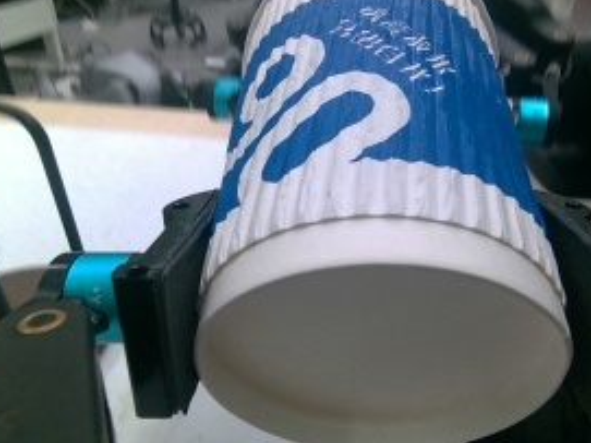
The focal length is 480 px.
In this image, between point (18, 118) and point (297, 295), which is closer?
point (297, 295)

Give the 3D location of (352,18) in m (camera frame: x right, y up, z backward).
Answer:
(0.012, 0.044, -0.101)

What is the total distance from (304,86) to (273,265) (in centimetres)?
4.0

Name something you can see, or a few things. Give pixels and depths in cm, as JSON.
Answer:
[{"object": "ribbed cup", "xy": [380, 175], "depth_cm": 7.2}]

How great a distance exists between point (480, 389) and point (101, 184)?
41.9 centimetres

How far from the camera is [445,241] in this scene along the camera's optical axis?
0.211 ft

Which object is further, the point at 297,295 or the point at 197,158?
the point at 197,158

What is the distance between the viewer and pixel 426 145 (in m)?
0.076

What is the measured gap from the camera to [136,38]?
10.461 feet

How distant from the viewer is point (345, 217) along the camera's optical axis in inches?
2.64

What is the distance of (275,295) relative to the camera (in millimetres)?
69

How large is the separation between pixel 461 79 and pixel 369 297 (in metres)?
0.050

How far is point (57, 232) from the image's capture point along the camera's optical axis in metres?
0.378

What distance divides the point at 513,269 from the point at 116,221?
1.208ft

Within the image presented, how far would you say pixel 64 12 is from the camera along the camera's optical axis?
3.607 m

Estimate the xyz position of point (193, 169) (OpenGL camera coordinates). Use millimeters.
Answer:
(-98, 51, -466)

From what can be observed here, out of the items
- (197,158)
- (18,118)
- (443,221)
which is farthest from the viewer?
(197,158)

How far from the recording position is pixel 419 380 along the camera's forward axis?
3.10 inches
